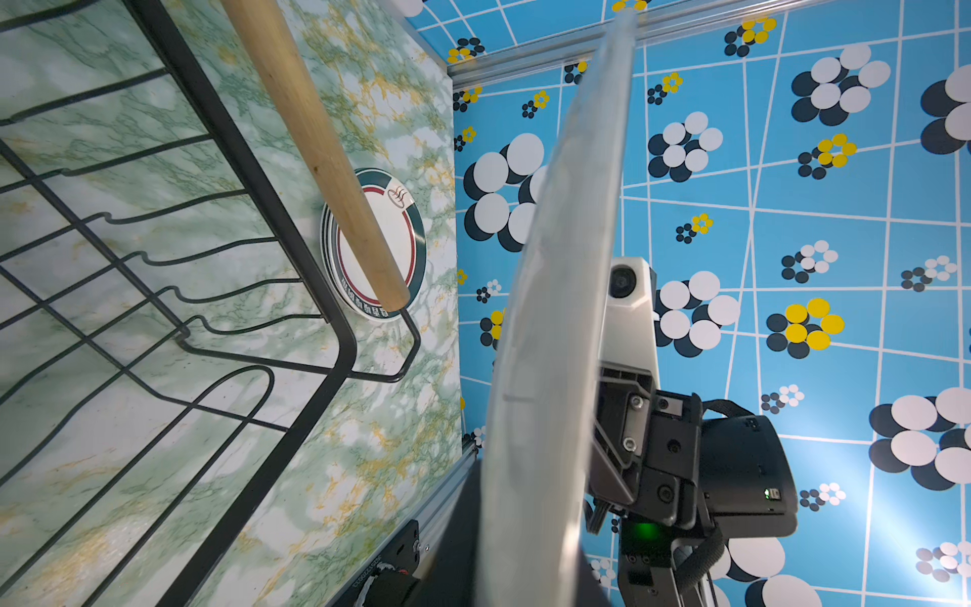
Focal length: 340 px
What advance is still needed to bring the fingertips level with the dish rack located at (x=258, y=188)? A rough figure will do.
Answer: 11 cm
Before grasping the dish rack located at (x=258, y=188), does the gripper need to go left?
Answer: yes
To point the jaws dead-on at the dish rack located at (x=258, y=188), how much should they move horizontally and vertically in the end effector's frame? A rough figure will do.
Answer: 13 cm to the left, 5 cm up
